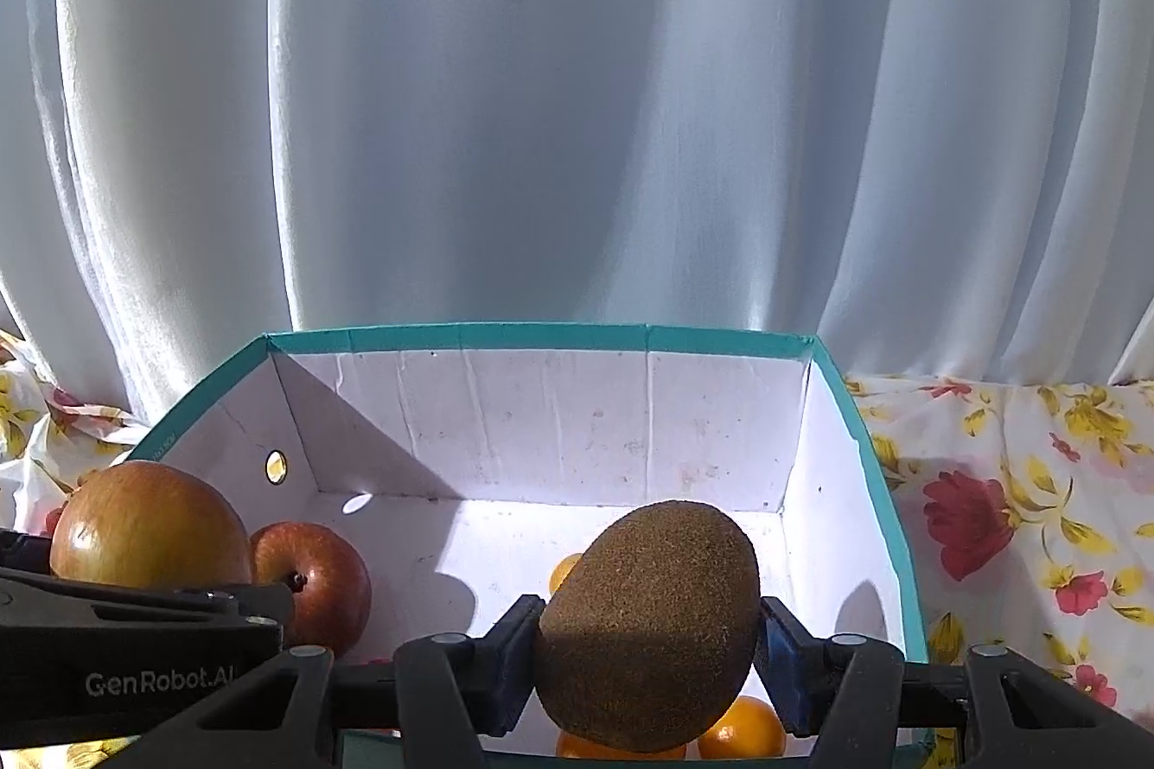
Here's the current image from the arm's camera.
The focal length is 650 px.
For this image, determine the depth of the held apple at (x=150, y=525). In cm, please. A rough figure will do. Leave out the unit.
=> 13
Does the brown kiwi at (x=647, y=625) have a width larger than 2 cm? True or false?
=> True
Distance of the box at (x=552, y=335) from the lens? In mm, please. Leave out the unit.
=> 293
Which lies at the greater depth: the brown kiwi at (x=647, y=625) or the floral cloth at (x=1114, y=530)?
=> floral cloth
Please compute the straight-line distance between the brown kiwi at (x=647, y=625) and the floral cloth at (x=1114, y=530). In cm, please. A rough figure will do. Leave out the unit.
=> 36
